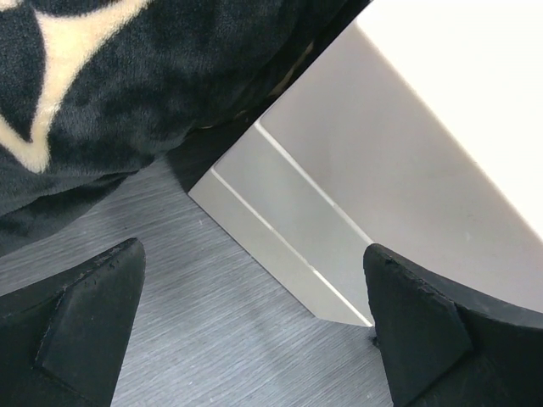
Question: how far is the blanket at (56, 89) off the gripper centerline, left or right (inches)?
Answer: I'd say 3.4 in left.

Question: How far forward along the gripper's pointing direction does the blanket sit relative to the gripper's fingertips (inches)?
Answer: Approx. 2.3 in.

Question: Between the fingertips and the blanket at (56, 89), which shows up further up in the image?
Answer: In the image, the blanket at (56, 89) appears further up.

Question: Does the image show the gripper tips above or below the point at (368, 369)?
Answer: The gripper tips appear above the point at (368, 369) in the image.

